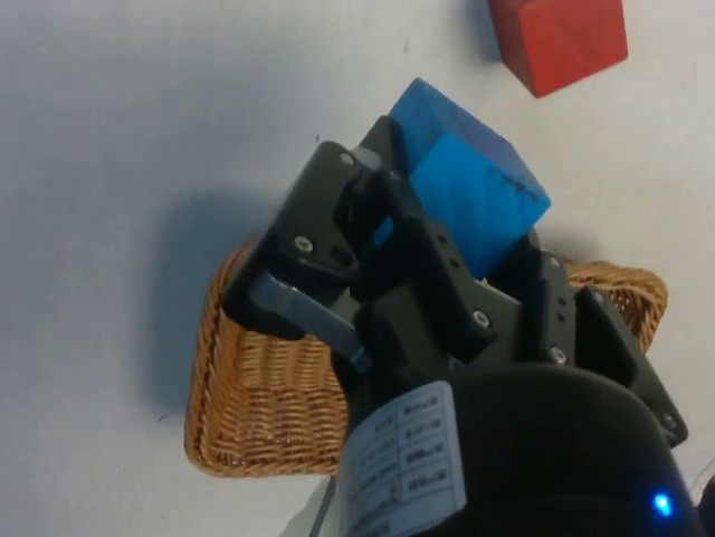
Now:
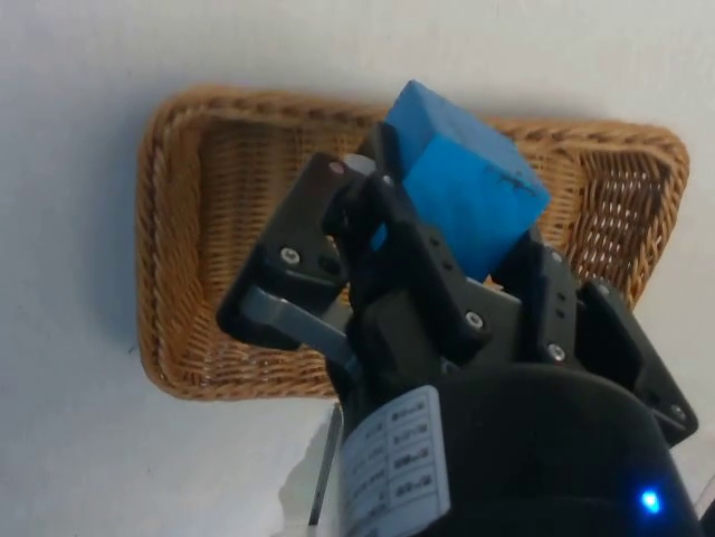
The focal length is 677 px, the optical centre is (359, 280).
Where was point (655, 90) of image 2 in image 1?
[641, 225]
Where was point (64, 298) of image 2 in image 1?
[108, 376]
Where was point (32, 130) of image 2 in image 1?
[103, 243]
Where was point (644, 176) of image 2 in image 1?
[628, 301]
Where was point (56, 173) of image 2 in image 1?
[118, 278]
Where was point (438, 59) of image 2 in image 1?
hidden
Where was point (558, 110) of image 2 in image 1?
[558, 238]
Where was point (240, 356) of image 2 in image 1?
[266, 436]
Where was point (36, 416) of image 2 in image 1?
[66, 472]
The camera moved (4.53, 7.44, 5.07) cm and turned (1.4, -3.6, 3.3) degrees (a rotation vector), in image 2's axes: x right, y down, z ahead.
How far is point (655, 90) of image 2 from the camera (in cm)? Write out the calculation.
In image 1: (641, 225)
Lens distortion: small
Without the rotation = (641, 225) rotated by (-1.4, 3.6, -3.3) degrees = (688, 222)
Parallax in y = 222 - 90 = 132 px
Pixels from centre = 222 - 280 = -58 px
Depth = (focal length * move down - pixels from centre * move ahead) / parallax = (677 * 7.44 - (-58) * 5.07) / 132 = (5036.88 - (-294.06)) / 132 = 5330.94 / 132 = 40.4 cm
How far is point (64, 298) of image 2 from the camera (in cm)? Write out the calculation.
In image 1: (108, 376)
Lens distortion: small
Without the rotation = (108, 376) rotated by (-1.4, 3.6, -3.3) degrees = (161, 404)
Parallax in y = 404 - 298 = 106 px
Pixels from centre = 404 - 280 = 124 px
Depth = (focal length * move down - pixels from centre * move ahead) / parallax = (677 * 7.44 - 124 * 5.07) / 106 = (5036.88 - 628.68) / 106 = 4408.2 / 106 = 41.6 cm
